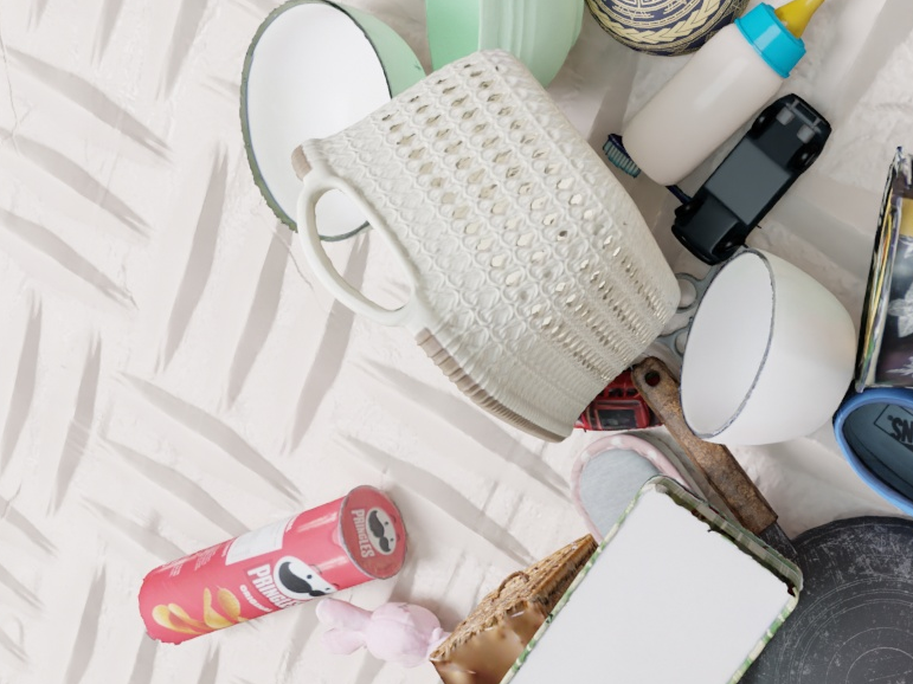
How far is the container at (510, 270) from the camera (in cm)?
62.5
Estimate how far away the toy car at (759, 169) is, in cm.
66.6
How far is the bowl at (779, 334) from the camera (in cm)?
64.1
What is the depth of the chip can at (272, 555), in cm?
86.2
